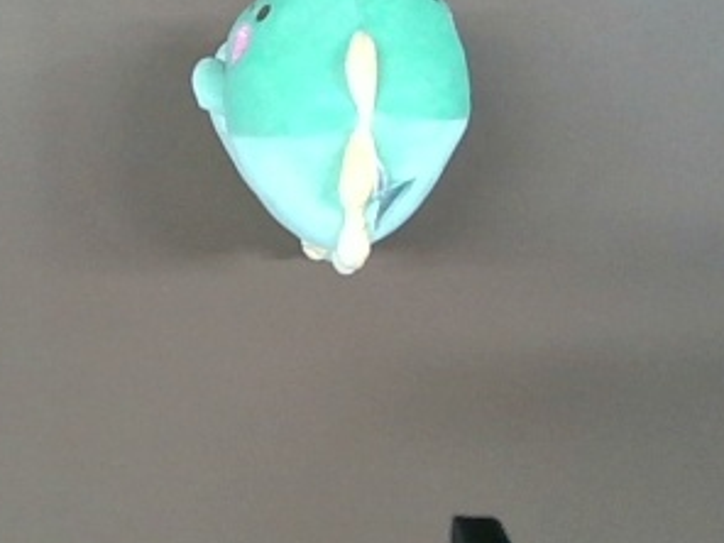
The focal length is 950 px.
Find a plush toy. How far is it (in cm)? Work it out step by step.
Position in the image: (338, 101)
Opposite edges: (252, 190), (442, 0)
Size in the image = sqrt((442 - 252)**2 + (190 - 0)**2) = 269 px
Actual size ~ 11.2 cm
Depth = focal length * actual size / size in the image = 950 * 11.2 / 269 = 39.6 cm
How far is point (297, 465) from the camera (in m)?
0.568
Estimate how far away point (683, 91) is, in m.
0.534
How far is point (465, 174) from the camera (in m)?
0.543
